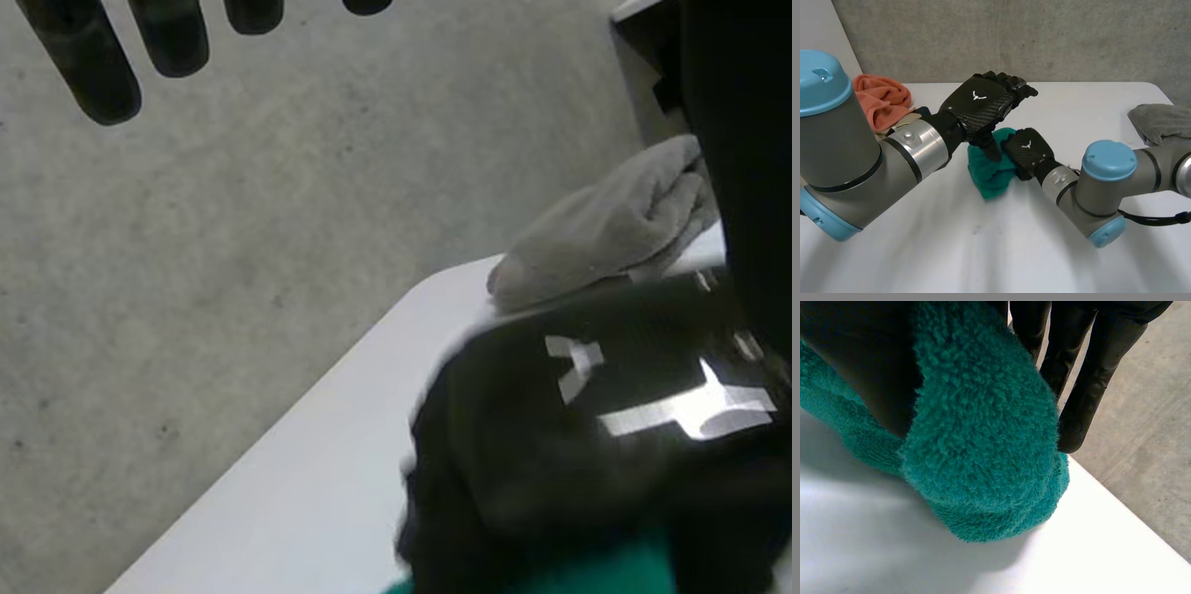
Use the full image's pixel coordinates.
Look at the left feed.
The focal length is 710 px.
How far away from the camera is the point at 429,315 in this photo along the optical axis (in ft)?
2.781

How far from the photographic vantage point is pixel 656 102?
5.784ft

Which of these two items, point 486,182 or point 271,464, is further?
point 486,182

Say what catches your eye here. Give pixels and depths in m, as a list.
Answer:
- emblem (658, 408): 0.200 m

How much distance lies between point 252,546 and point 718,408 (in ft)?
1.480

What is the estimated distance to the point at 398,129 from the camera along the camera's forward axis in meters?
1.042

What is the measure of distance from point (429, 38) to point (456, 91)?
0.093 m

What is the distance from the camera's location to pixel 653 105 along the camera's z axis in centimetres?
174.8

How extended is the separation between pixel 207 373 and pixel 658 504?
62.4cm

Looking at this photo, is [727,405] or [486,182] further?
[486,182]

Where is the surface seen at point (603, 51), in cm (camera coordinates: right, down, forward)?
(46.6, -55.5, 158.9)

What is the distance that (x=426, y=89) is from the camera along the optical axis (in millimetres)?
1108

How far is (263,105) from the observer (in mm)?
871

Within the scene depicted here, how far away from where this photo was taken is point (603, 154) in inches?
58.98

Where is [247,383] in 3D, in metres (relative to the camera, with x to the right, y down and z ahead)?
(-0.164, 0.095, 0.787)

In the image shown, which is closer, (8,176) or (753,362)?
(753,362)

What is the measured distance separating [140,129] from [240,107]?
13.9cm

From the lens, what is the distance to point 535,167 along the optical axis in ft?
4.254
